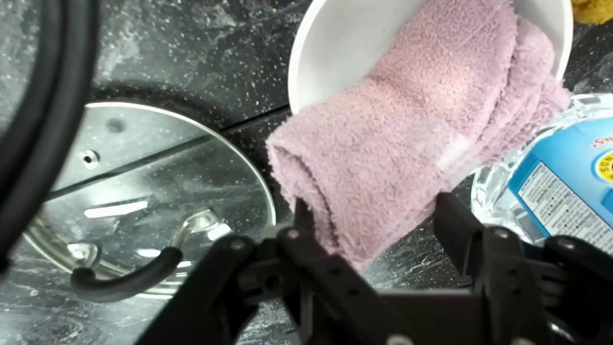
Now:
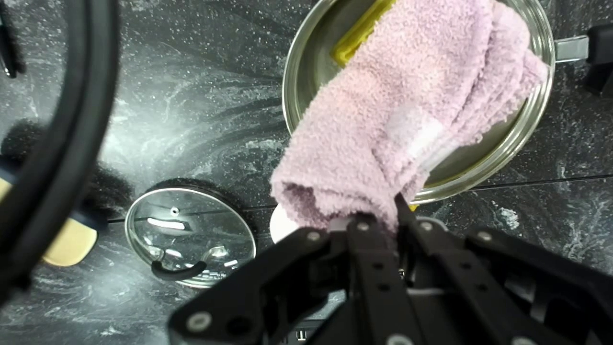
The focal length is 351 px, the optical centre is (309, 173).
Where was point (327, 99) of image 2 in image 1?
moved
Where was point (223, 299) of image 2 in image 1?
on the gripper
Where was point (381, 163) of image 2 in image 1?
moved
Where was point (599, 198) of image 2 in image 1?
out of view
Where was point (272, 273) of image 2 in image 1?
on the gripper
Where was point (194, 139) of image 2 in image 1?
out of view
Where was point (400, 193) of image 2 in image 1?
moved
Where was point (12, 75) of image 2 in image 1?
out of view
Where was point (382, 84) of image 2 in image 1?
moved
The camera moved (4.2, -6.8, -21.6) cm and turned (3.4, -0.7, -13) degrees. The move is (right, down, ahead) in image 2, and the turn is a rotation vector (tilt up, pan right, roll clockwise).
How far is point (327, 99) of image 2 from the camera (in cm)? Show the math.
In image 1: it moved, so can't triangulate
Depth by eye ≈ 15.5 cm
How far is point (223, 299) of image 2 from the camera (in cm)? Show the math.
In image 1: it moves with the camera, so can't triangulate
Depth by eye ≈ 9.1 cm
